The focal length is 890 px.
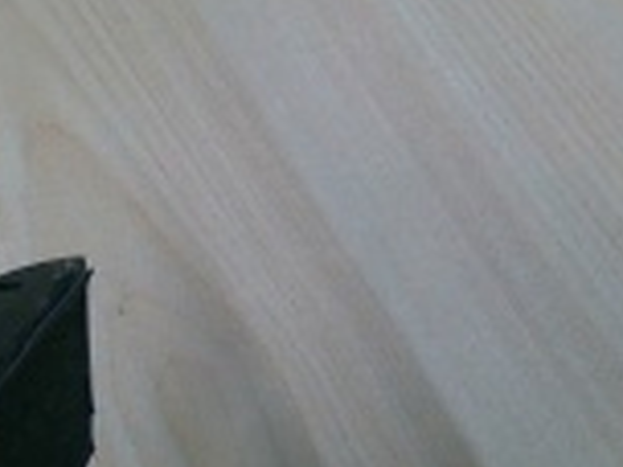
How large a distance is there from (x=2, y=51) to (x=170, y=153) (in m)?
0.040

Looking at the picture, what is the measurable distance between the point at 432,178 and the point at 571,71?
0.035m

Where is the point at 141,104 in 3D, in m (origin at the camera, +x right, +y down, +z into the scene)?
(-0.031, -0.024, 0.163)

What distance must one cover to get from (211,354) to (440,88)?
0.064 m

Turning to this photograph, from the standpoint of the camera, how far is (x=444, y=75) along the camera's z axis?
6.52 inches

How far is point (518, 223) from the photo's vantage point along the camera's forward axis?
153 millimetres

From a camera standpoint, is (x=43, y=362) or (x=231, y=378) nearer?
(x=43, y=362)

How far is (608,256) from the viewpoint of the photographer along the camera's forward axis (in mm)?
151

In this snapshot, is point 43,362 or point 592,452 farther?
point 592,452

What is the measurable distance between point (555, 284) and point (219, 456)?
0.202 feet

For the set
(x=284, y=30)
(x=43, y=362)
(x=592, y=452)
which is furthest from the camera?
(x=284, y=30)

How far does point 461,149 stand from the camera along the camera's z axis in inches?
6.26

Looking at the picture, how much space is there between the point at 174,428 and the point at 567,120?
0.087m

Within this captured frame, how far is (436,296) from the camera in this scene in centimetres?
14.8

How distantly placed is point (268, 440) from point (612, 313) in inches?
2.35

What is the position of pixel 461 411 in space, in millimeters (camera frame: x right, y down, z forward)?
(23, 28, 140)

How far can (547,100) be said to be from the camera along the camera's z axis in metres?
0.163

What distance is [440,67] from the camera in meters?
0.166

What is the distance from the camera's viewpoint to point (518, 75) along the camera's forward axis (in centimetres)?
16.6

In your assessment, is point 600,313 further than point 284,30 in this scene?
No

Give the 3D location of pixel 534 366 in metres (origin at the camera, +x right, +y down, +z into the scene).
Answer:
(0.036, 0.021, 0.143)

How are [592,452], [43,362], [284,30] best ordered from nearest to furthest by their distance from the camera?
1. [43,362]
2. [592,452]
3. [284,30]

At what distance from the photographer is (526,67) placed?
166mm
